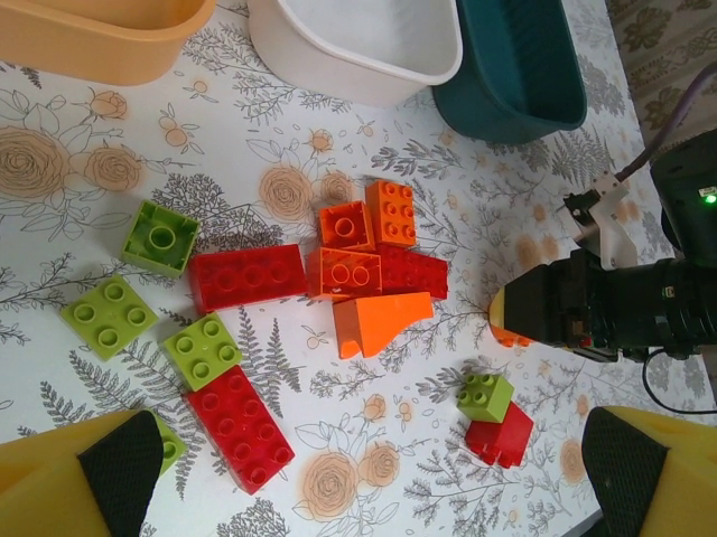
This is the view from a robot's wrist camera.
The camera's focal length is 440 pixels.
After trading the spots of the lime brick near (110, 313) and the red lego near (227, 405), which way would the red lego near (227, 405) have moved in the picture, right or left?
left
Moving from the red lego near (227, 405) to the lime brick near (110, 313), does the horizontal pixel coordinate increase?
no
